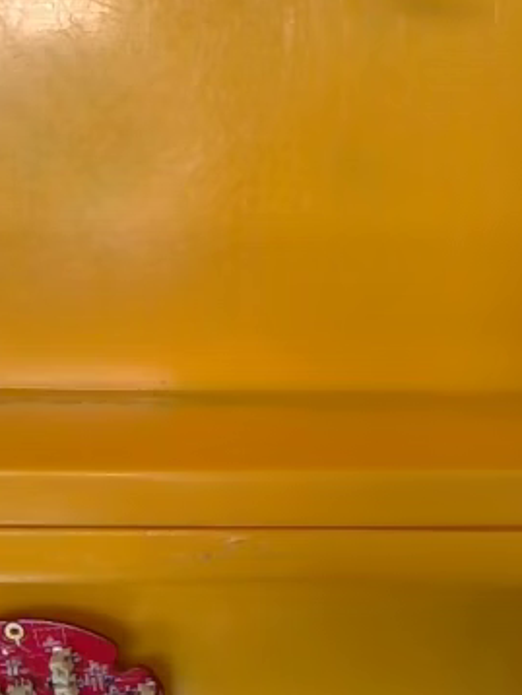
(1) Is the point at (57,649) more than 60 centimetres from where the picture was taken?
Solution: Nope
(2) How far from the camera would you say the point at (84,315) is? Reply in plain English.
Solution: The estimated depth of the point at (84,315) from the camera is 24.4 centimetres.
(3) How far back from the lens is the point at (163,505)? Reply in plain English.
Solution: The point at (163,505) is at a depth of 18.9 centimetres.
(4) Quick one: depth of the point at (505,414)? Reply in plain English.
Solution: Seen from the camera, the point at (505,414) lies at a depth of 24.0 centimetres.
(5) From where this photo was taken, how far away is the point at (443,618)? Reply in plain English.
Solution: By my estimate, the point at (443,618) is 26.5 centimetres from the camera.
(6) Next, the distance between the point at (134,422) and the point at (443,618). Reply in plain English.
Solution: Between the point at (134,422) and the point at (443,618), the distance is 13.2 centimetres.
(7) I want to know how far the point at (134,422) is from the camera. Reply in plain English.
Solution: By my estimate, the point at (134,422) is 22.5 centimetres from the camera.
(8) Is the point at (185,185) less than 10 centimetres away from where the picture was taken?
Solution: Nope
